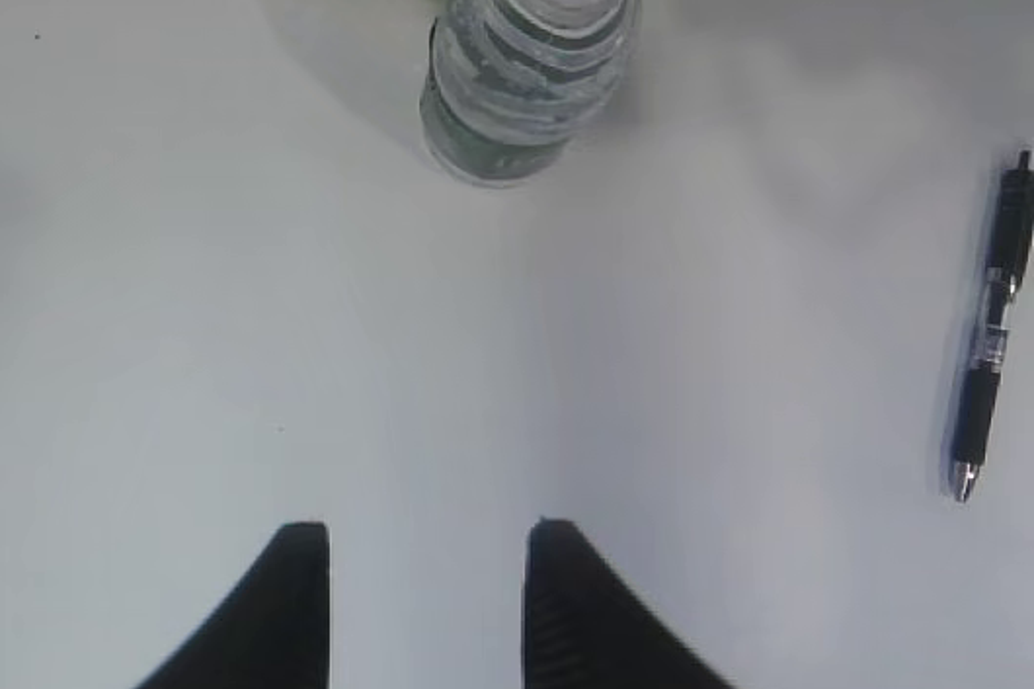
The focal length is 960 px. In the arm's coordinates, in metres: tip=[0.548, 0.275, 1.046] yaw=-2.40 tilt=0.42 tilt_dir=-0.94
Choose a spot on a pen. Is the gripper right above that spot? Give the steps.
Pen: pixel (992, 342)
Where the gripper would land: (386, 461)
Gap right in the image ≈ 0.250 m
Gap up in the image ≈ 0.051 m
Image right, in the arm's axes = (cos(yaw), sin(yaw)) = (cos(-2.40), sin(-2.40)) = (-0.737, -0.675)
Image up, in the arm's axes = (-sin(yaw), cos(yaw)) = (0.675, -0.737)
Move = gap right · image right + gap up · image up = 0.250 · (-0.737, -0.675) + 0.051 · (0.675, -0.737) = (-0.150, -0.206) m
Goal = tip + move = (0.548, 0.275) + (-0.150, -0.206) = (0.398, 0.069) m
Distance to move = √((-0.150)² + (-0.206)²) = 0.255 m
Lined up (within 0.02 m)? 0.255 ≥ 0.02, so no
